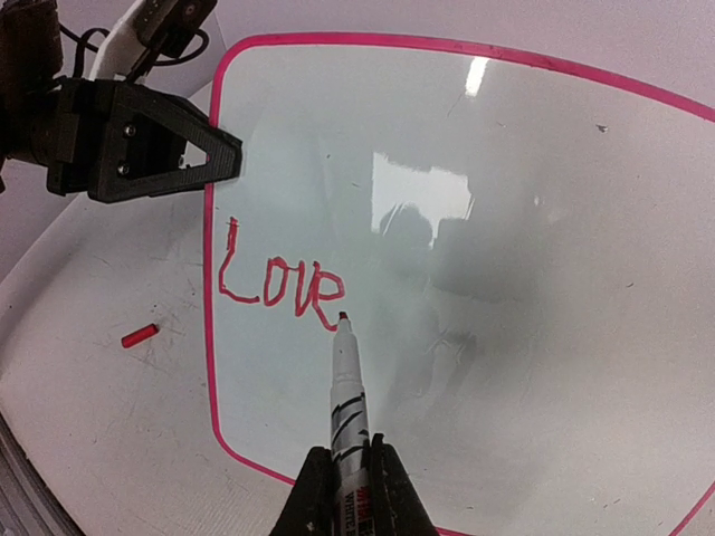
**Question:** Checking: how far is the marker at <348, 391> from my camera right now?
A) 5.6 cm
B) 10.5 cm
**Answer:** B

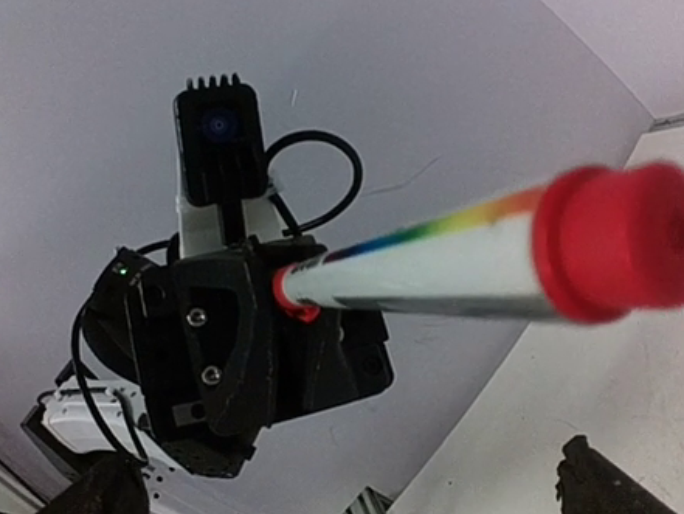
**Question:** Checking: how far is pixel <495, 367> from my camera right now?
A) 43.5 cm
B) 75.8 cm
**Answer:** B

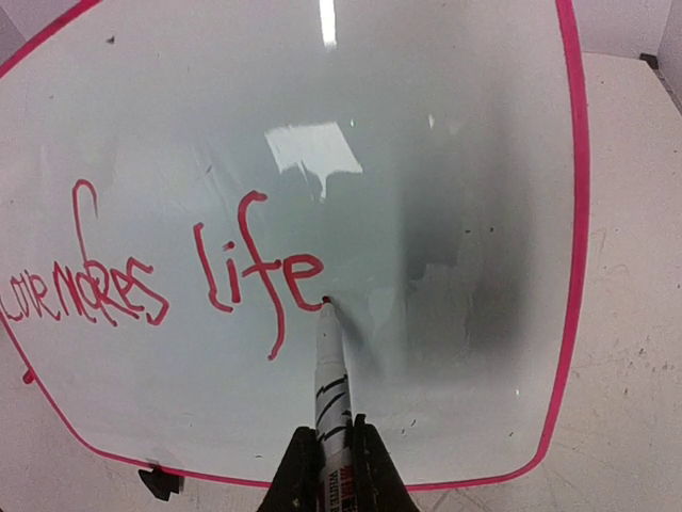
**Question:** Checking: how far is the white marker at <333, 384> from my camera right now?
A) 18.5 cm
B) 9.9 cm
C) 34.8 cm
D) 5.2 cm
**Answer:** B

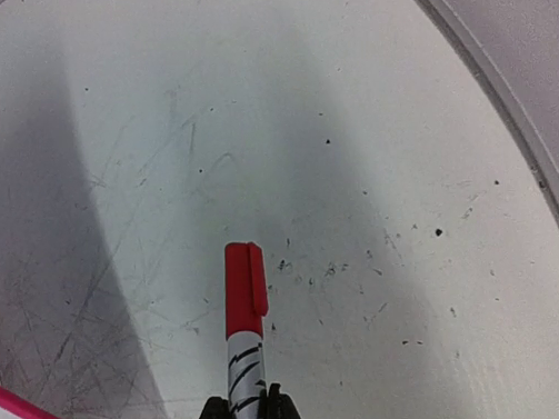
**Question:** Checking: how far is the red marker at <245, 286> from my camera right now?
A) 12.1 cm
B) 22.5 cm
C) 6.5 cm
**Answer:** A

